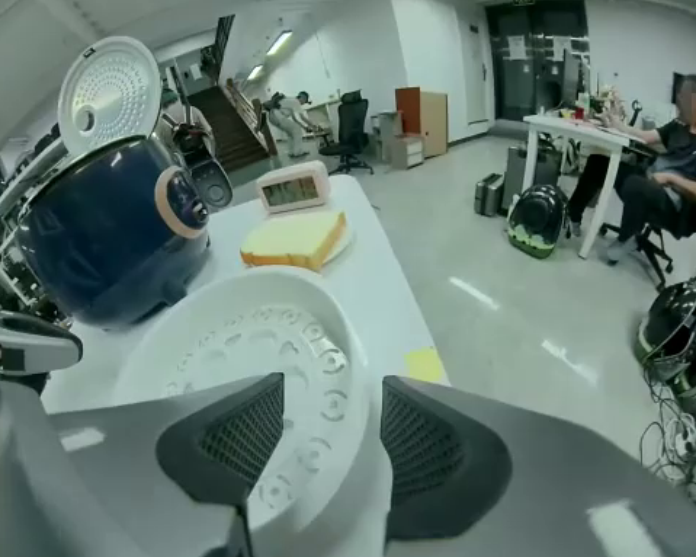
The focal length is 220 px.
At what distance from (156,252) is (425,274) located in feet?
4.08

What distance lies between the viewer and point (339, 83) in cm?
301.3

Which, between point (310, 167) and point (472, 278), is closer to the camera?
point (310, 167)

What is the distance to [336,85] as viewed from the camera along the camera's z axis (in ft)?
10.11

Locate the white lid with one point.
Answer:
[109, 86]

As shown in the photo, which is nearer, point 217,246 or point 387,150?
point 217,246

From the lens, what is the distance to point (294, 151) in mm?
3540

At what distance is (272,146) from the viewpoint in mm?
4098

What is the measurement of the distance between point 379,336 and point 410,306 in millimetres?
40

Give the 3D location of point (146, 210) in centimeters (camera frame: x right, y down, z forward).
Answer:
(-23.8, -7.9, 19.4)

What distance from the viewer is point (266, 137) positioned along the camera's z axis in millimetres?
3994

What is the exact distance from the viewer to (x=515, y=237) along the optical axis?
1.18m

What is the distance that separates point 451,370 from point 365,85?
3786 millimetres

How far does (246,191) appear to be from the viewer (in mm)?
3102

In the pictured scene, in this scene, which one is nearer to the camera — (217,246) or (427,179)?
(217,246)

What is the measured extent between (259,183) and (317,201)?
0.12 metres

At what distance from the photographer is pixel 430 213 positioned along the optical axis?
67.95 inches

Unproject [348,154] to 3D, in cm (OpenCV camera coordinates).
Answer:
(1.2, -162.8, 266.0)
